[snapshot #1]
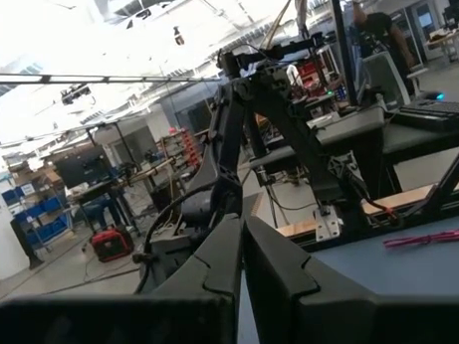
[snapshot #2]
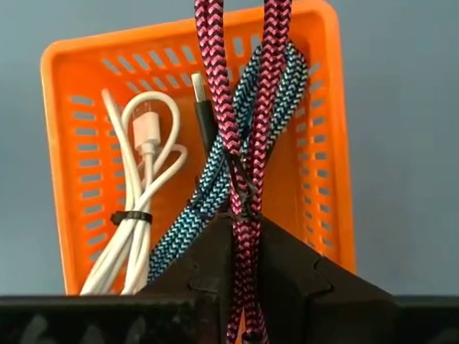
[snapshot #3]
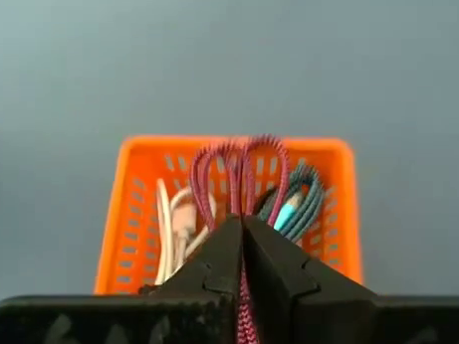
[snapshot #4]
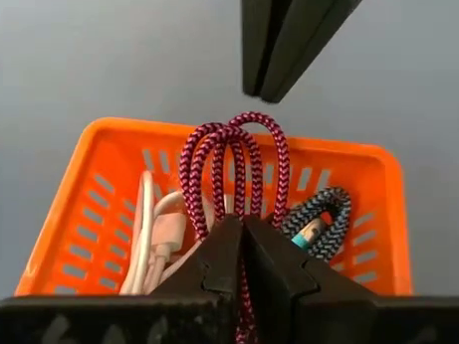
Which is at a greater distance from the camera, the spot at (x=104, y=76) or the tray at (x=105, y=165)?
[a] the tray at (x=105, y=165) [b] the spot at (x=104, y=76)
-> b
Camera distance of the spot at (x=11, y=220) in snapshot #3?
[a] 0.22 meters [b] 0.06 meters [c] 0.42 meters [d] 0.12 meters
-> a
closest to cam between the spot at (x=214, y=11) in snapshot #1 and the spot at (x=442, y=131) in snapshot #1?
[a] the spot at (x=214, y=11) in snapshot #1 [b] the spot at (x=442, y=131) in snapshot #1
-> b
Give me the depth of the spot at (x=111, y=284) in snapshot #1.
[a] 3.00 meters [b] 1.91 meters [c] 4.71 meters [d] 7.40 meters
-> a
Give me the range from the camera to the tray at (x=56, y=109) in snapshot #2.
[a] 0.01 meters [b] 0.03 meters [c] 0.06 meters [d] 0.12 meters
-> d
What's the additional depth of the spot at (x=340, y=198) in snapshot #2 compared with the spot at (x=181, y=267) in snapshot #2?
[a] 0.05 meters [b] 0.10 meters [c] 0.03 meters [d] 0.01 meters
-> a
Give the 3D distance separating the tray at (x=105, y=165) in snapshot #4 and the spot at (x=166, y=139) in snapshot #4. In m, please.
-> 0.03 meters
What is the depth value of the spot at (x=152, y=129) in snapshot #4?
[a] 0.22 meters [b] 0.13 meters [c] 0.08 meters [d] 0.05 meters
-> b
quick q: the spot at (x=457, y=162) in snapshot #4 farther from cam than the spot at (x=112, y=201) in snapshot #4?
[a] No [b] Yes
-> b
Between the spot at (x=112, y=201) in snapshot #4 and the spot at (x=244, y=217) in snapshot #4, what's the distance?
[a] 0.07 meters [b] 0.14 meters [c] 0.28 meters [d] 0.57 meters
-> a
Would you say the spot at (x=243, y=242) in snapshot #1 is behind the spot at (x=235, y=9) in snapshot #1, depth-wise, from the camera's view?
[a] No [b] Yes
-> a
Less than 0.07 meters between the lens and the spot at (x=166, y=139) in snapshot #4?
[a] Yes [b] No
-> b
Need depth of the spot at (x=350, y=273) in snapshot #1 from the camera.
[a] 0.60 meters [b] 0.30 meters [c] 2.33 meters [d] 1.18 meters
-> a
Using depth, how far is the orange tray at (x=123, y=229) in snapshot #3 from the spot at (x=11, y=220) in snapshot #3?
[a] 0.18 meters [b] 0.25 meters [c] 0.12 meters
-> c
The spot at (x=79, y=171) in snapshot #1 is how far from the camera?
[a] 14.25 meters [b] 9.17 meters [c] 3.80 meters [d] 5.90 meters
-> c
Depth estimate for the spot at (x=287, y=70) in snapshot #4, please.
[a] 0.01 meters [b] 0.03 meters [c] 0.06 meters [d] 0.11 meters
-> d
